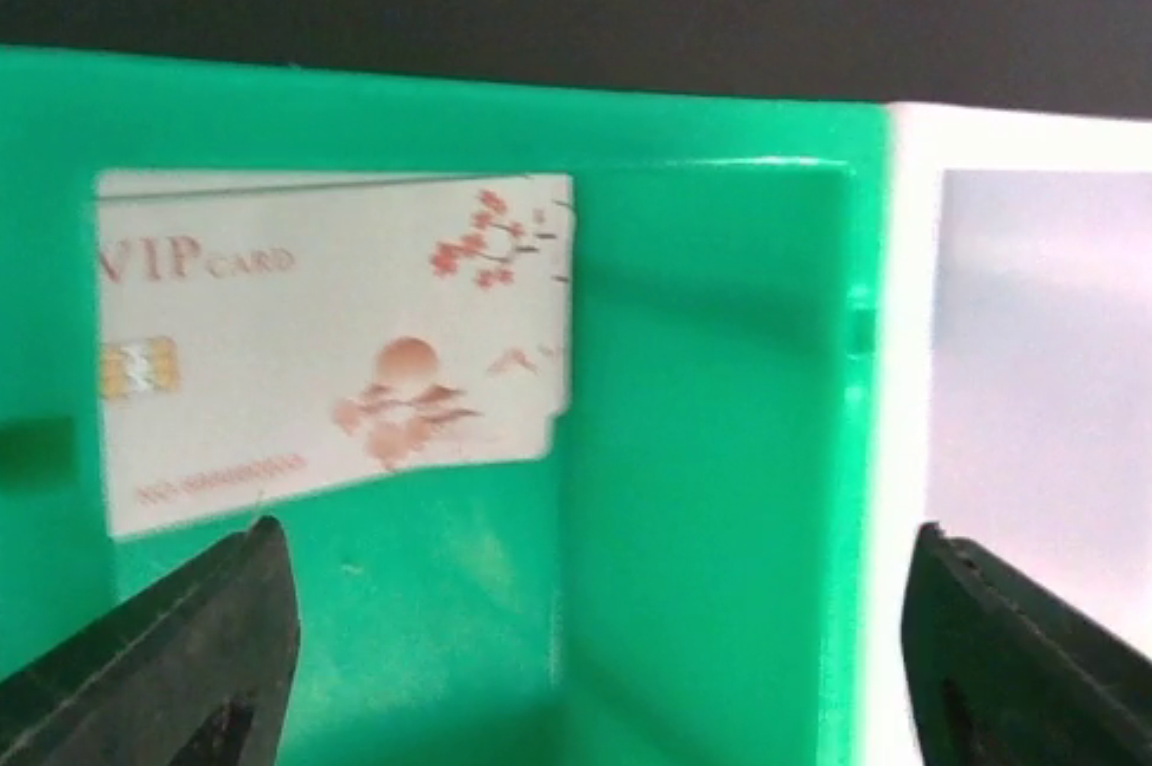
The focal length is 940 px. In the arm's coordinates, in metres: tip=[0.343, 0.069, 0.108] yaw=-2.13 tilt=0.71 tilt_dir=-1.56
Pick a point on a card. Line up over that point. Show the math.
Card: pixel (311, 336)
Spot straight below the gripper: (320, 414)
Offset right in the picture ≈ -0.002 m
Offset up in the picture ≈ 0.014 m
Picture right, in the arm's axes = (cos(yaw), sin(yaw)) = (cos(-2.13), sin(-2.13)) = (-0.531, -0.848)
Picture up, in the arm's axes = (-sin(yaw), cos(yaw)) = (0.848, -0.531)
Move = offset right · picture right + offset up · picture up = -0.002 · (-0.531, -0.848) + 0.014 · (0.848, -0.531) = (0.013, -0.006) m
Target = tip + move = (0.343, 0.069) + (0.013, -0.006) = (0.356, 0.063) m
Distance to move = √(0.013² + (-0.006)²) = 0.014 m
Lined up already (within 0.02 m)? 0.014 < 0.02, so yes
